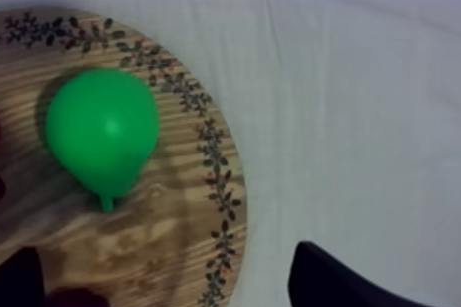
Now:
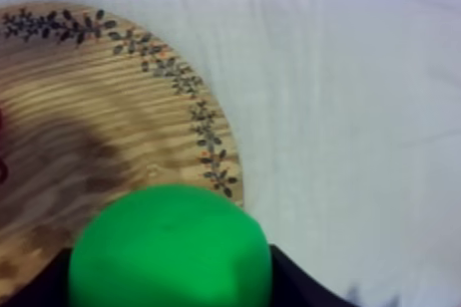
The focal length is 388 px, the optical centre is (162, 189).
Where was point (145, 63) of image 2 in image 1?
[152, 77]
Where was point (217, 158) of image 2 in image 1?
[222, 180]
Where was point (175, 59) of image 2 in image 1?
[183, 74]
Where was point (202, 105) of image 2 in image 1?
[209, 123]
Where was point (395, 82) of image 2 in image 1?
[397, 104]
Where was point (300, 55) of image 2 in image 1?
[307, 74]
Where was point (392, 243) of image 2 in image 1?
[389, 266]
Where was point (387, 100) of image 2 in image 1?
[389, 122]
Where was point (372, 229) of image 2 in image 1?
[371, 252]
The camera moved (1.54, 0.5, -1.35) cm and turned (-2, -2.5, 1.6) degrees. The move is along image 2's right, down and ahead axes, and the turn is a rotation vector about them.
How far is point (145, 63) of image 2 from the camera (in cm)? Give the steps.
In image 1: (152, 77)
Lens distortion: too large to triangulate
Depth by eye ≈ 27.6 cm
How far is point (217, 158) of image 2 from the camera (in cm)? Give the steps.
In image 1: (222, 180)
Lens distortion: small
Corrected for the turn = (222, 180) rotated by (2, 2.5, -1.6) degrees = (239, 164)
Parallax in x = 239 − 217 = 22 px
Pixels from centre = 239 − 162 = 77 px
Depth = (focal length × move right − pixels from centre × move ahead) / parallax = (388 × 1.54 − 77 × (-1.35)) / 22 = (597.52 − (-103.95)) / 22 = 701.47 / 22 = 31.9 cm
